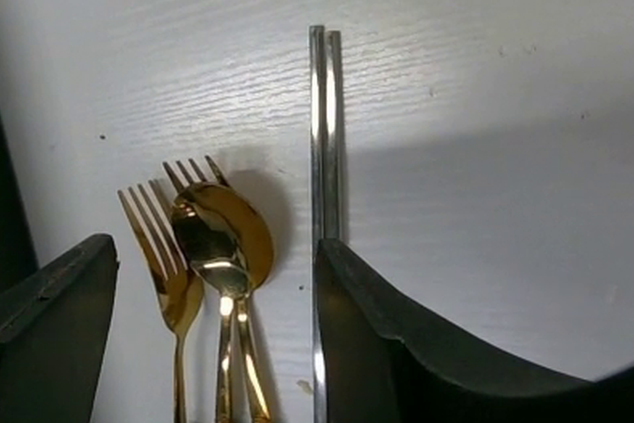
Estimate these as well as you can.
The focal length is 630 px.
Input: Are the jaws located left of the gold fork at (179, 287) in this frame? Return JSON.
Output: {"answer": false}
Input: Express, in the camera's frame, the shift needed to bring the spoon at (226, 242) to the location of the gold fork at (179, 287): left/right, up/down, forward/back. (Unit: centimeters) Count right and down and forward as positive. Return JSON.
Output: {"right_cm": -1.8, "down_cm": 2.0, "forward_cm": 2.7}
